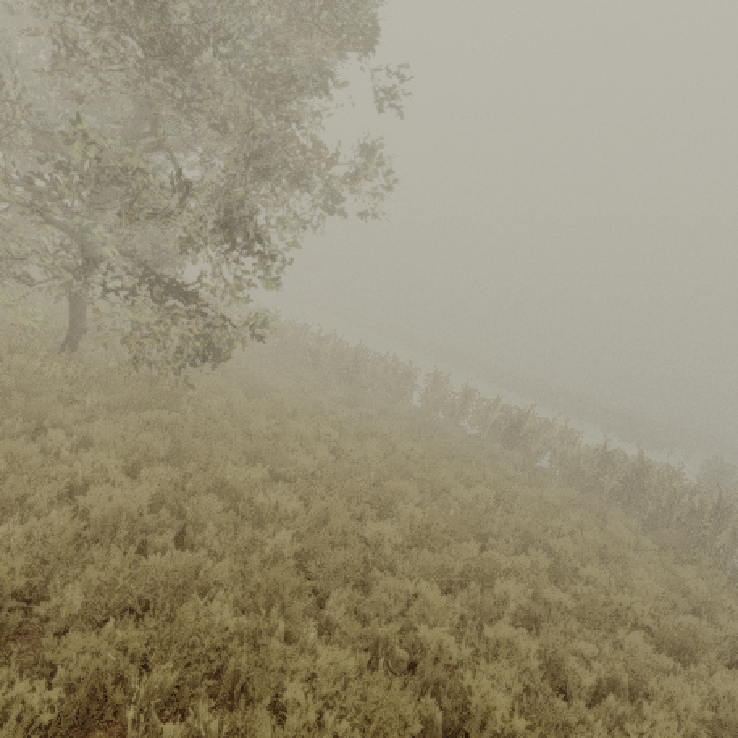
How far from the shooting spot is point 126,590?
5144 millimetres

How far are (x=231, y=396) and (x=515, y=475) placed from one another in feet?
25.3

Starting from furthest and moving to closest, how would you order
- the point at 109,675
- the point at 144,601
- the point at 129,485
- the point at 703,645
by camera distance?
the point at 703,645 → the point at 129,485 → the point at 144,601 → the point at 109,675

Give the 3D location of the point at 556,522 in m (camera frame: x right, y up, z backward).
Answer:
(4.06, -3.26, -11.22)

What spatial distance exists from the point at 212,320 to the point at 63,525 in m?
5.10

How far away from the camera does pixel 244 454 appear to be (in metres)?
9.93

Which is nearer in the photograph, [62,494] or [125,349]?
[62,494]

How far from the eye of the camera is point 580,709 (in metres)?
5.18

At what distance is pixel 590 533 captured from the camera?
10.7 metres

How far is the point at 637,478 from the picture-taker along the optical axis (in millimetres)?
14925

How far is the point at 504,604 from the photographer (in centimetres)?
732

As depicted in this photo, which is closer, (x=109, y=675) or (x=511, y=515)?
(x=109, y=675)

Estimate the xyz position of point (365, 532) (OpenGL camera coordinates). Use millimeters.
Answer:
(-17, -2271, -7541)

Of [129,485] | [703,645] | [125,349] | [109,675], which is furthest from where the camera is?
[125,349]

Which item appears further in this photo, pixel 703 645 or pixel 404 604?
pixel 703 645

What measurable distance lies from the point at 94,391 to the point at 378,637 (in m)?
7.36

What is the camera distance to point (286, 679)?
466cm

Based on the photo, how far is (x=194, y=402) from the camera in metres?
11.4

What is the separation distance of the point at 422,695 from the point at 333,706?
3.82 ft

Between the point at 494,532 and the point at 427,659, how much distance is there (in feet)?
15.3

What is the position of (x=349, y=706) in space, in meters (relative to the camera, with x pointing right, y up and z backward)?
(-0.14, -2.77, -4.57)

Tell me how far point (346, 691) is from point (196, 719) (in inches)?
51.5
